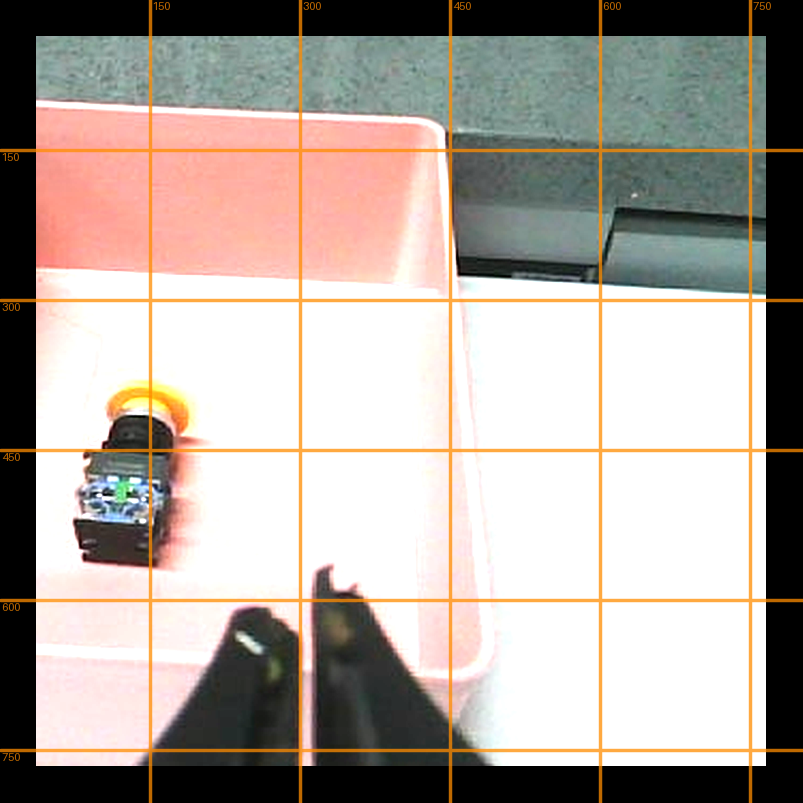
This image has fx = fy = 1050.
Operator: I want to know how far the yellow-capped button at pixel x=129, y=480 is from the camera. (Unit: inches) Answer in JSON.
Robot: {"estimate_in": 17.3}
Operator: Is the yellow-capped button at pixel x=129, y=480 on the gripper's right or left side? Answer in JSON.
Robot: {"estimate": "left"}
